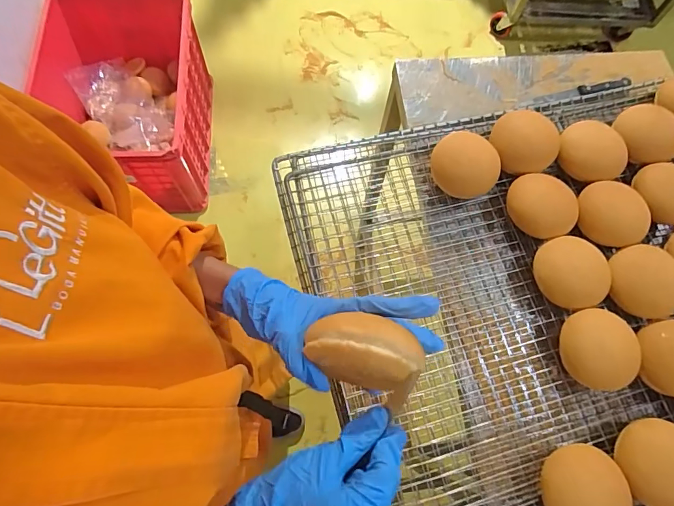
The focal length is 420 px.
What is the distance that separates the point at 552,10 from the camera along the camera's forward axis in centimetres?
172.0

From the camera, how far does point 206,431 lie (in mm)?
253

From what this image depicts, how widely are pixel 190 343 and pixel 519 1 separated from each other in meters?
1.881

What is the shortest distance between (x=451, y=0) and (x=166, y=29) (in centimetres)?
127.2

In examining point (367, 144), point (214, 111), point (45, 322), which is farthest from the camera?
point (214, 111)

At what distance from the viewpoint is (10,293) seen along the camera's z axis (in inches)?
8.19

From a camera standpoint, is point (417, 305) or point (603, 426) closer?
point (417, 305)

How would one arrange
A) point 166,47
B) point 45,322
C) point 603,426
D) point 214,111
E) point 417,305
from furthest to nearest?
1. point 214,111
2. point 166,47
3. point 603,426
4. point 417,305
5. point 45,322

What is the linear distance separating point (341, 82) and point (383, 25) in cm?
37.3

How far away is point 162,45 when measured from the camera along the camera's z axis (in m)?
1.507

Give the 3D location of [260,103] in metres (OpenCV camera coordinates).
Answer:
(-0.313, -0.610, 1.730)

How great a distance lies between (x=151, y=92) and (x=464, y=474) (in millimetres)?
1565

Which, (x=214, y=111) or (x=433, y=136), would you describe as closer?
(x=433, y=136)

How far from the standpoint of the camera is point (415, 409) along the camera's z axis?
0.520m

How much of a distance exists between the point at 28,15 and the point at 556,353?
5.578ft

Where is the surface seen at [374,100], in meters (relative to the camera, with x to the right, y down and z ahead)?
(0.153, -0.611, 1.685)

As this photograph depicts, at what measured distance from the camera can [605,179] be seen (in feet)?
1.964

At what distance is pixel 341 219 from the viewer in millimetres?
604

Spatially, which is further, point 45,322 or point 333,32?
point 333,32

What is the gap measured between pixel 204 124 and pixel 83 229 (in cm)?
142.0

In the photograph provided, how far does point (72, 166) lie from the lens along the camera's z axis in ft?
0.951

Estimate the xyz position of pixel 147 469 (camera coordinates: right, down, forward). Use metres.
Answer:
(-0.096, 0.110, 0.215)

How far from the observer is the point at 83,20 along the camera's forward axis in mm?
1425
